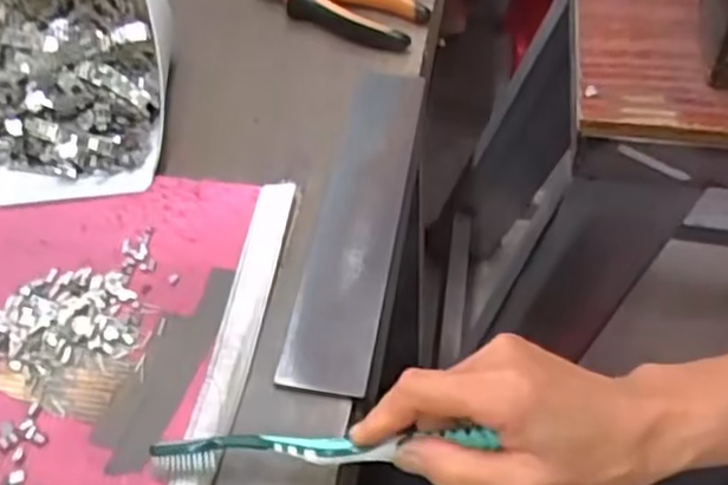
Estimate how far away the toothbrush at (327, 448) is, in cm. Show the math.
Edges: (149, 455), (500, 441)
Real size parallel to the image plane ≈ 16.7 cm
Size in the image = √((500 − 149)² + (455 − 441)²) = 351 px
Focal length ≈ 770 px
Distance from the camera = focal length × real size ÷ size in the image = 770 × 16.7 ÷ 351 = 36.6 cm
